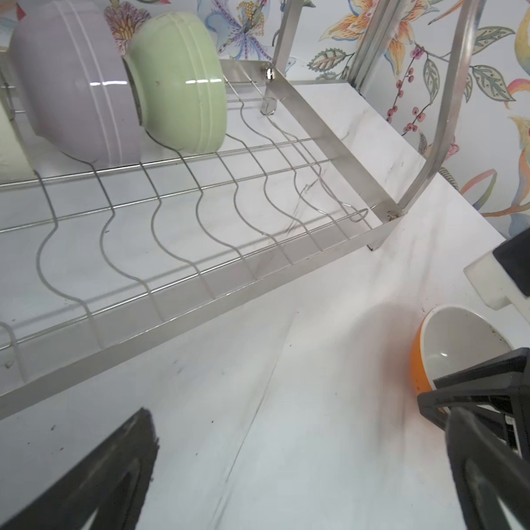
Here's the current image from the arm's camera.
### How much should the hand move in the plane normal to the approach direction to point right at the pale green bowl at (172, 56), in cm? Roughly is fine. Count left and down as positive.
(+10, -12)

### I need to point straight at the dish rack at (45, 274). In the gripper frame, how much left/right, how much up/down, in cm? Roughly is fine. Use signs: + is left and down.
(+20, +3)

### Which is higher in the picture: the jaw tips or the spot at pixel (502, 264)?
the spot at pixel (502, 264)

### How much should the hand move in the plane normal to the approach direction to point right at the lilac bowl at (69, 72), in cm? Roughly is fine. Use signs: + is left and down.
(+15, -10)

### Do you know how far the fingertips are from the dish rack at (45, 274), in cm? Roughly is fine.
25

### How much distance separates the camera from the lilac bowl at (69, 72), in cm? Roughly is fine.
20

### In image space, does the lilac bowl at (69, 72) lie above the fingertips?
yes

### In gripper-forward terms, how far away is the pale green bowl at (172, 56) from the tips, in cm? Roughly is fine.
22

